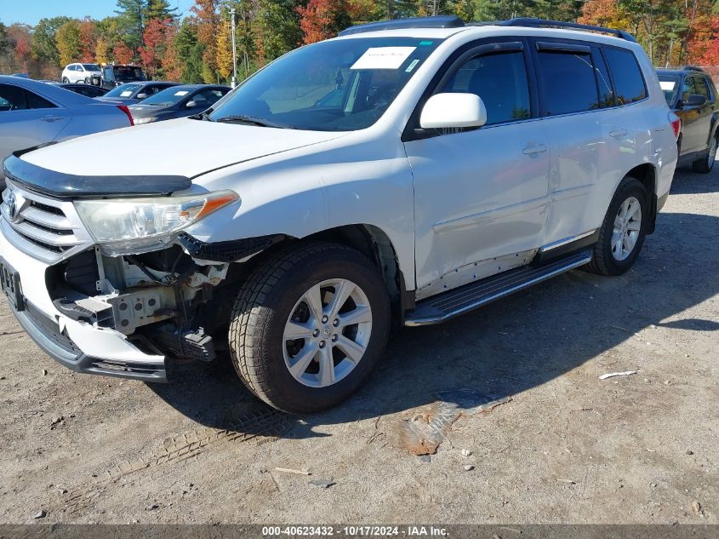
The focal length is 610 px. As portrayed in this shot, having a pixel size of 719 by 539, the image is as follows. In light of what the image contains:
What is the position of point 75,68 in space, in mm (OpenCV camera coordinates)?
(-19229, -13587, 41594)

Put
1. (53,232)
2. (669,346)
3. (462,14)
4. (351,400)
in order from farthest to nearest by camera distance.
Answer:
(462,14)
(669,346)
(351,400)
(53,232)

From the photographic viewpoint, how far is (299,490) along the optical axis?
2.67 m

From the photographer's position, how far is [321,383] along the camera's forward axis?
316 cm

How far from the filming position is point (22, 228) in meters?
3.07

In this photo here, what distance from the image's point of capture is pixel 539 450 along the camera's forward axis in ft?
9.73

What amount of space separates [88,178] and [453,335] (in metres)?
2.54

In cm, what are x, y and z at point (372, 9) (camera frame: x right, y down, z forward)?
(99, -2020, 4784)

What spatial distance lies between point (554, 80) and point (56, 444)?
3.83 m

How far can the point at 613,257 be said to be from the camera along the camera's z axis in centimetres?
522

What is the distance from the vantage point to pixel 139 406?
11.0ft

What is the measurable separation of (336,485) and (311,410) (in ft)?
1.74

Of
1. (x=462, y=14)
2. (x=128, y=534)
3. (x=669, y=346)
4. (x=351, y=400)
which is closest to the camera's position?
(x=128, y=534)

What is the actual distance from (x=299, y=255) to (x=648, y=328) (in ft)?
9.27

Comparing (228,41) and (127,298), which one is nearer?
(127,298)

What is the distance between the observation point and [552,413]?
328 cm

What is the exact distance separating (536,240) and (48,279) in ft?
9.86

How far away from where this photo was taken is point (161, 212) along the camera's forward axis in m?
2.62

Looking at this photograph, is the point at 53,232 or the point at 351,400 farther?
the point at 351,400

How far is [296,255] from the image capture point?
2.93 metres

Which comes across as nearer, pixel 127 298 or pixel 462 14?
pixel 127 298

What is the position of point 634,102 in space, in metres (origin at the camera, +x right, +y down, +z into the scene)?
(2.29, -1.39, 5.12)

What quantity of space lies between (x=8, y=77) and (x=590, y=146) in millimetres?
6243
